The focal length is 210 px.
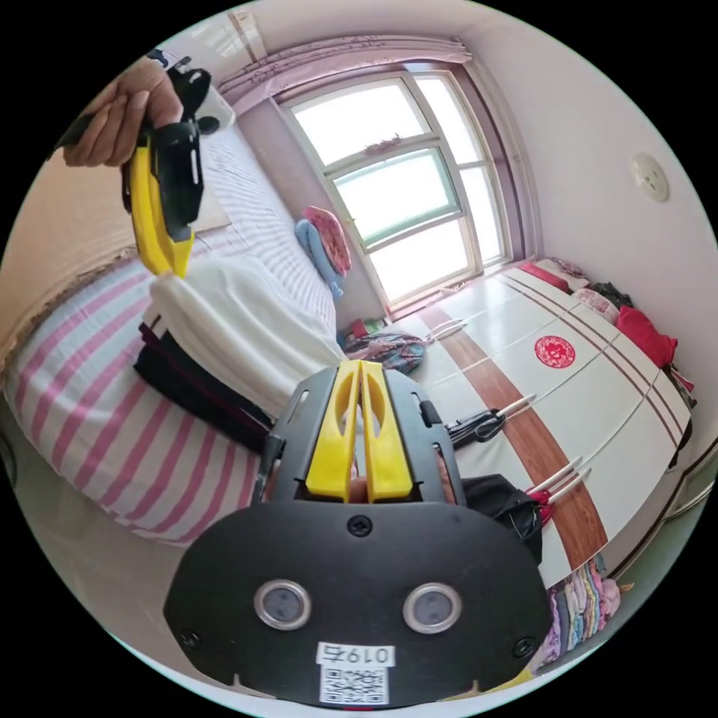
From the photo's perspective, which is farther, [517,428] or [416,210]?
[416,210]

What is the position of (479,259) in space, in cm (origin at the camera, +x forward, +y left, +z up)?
(293.2, -198.1, 176.5)

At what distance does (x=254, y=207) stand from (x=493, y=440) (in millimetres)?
2213

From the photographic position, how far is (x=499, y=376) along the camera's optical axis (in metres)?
1.674

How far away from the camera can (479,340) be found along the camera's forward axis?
203.9cm

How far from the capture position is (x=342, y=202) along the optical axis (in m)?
2.221

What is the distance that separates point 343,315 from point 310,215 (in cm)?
160.2

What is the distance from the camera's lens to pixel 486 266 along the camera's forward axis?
306.4 centimetres

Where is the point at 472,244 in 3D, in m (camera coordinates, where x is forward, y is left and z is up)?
(2.792, -1.795, 1.959)

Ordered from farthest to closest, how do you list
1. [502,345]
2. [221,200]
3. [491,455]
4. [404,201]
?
1. [404,201]
2. [502,345]
3. [491,455]
4. [221,200]

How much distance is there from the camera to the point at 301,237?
1691 millimetres

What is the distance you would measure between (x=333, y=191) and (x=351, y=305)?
161.2 cm

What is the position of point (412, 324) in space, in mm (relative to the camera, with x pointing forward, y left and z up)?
(2703, -681, 542)

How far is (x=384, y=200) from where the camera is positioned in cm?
239.7

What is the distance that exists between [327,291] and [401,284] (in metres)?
1.787

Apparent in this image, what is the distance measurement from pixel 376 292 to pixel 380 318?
42.4 centimetres

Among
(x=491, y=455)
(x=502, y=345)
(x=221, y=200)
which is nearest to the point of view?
(x=221, y=200)

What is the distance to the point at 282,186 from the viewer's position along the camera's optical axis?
1.810 m

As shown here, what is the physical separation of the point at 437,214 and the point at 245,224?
9.800ft

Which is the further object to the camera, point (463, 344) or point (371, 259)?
point (371, 259)

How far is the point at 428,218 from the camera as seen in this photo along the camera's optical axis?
2581mm

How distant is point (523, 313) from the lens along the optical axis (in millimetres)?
1939

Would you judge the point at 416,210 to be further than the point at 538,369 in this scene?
Yes
